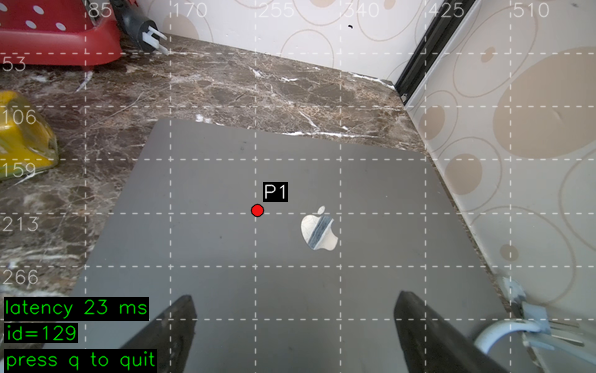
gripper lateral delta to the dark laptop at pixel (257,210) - left by 3 centimeters
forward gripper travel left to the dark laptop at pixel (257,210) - 8 centimeters
